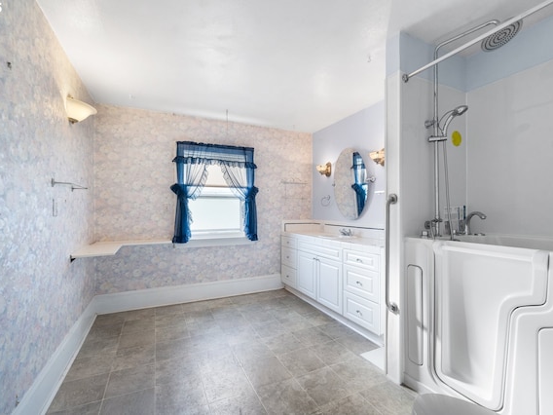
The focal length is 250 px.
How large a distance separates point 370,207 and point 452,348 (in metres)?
1.70

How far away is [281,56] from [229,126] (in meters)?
1.71

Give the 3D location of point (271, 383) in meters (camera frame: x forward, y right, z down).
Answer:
(1.80, -0.04, 1.27)

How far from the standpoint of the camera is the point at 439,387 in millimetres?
1652

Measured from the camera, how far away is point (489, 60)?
2.10 m

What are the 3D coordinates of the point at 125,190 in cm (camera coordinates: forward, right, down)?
(307, -191, -22)

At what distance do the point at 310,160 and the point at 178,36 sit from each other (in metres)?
2.75

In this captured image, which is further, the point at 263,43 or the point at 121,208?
the point at 121,208

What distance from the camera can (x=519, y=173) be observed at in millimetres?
1952

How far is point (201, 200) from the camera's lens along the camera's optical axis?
11.6 ft

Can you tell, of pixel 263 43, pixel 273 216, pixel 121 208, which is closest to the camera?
pixel 263 43

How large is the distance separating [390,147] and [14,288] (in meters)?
2.48

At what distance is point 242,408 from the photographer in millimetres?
1569

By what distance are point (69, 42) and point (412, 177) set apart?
282cm

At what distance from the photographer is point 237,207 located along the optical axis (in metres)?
3.77

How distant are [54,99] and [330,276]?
2972 millimetres

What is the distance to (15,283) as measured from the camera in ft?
4.16

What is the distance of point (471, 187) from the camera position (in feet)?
7.27

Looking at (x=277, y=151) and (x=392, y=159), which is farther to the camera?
(x=277, y=151)

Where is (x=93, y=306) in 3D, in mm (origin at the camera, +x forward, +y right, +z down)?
(2795, -2101, 1134)

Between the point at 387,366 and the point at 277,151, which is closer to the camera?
the point at 387,366

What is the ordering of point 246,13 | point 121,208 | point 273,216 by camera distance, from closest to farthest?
point 246,13, point 121,208, point 273,216

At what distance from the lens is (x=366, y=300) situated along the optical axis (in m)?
2.42
